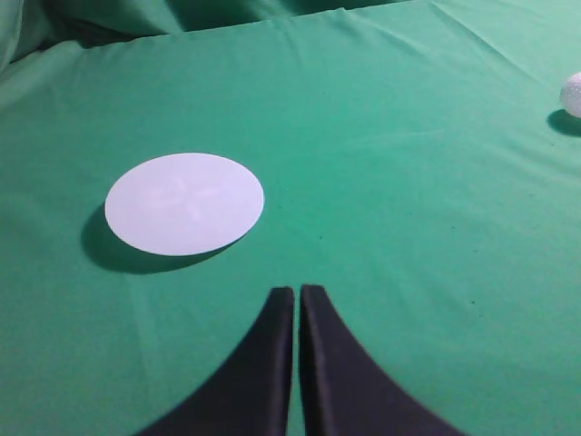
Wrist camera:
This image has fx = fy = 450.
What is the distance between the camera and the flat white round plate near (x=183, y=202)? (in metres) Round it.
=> 0.34 m
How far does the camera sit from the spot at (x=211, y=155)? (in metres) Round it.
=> 0.39 m
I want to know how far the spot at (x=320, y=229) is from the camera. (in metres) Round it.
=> 0.32 m
